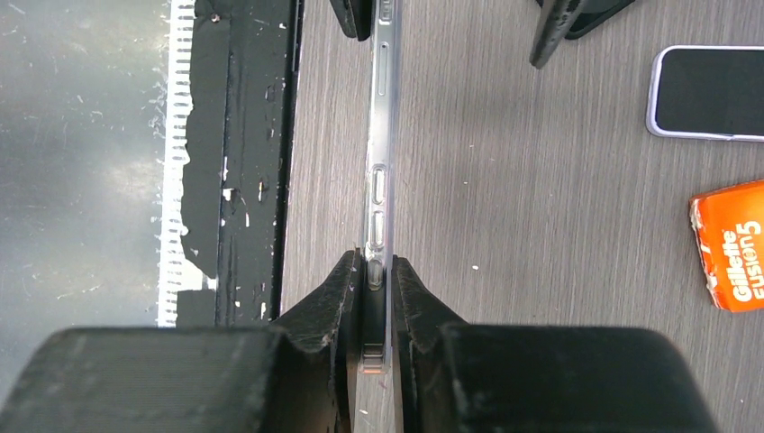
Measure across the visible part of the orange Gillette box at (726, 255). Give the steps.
Physical size ≈ 10.1 cm
Edge pixels: (726, 188), (726, 309)
Apparent size = 309 - 188 = 121 px
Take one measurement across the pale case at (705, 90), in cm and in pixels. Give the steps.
Physical size ≈ 7.9 cm
Edge pixels: (704, 139), (706, 45)
Apparent size = sqrt((706 - 704)^2 + (139 - 45)^2) = 94 px
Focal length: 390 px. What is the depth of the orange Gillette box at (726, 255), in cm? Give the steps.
Depth = focal length * physical size / apparent size = 390 * 10.1 / 121 = 32.6 cm
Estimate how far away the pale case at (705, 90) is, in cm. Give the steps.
Depth = focal length * physical size / apparent size = 390 * 7.9 / 94 = 32.8 cm
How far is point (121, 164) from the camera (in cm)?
41.3
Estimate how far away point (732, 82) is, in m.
0.324
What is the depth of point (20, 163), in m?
0.429
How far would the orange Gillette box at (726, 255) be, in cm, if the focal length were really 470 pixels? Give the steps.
Depth = focal length * physical size / apparent size = 470 * 10.1 / 121 = 39.2 cm
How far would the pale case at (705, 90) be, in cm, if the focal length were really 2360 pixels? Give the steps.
Depth = focal length * physical size / apparent size = 2360 * 7.9 / 94 = 198.3 cm
